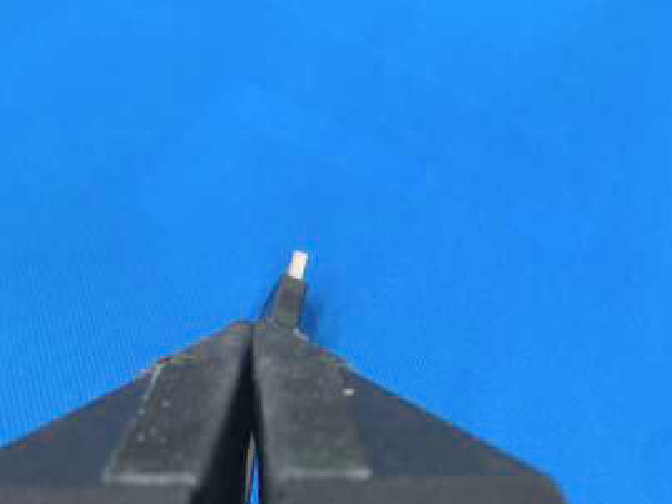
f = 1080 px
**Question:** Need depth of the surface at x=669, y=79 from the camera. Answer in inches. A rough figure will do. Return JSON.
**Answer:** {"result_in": 16}

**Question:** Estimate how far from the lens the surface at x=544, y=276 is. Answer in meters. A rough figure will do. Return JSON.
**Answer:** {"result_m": 0.32}

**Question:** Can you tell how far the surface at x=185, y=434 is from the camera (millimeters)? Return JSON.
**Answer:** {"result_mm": 106}

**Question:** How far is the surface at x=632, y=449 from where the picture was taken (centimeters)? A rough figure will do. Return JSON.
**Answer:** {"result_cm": 29}

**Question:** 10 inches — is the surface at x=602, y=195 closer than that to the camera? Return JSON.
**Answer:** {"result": false}

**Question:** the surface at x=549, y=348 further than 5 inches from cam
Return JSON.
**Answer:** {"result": true}

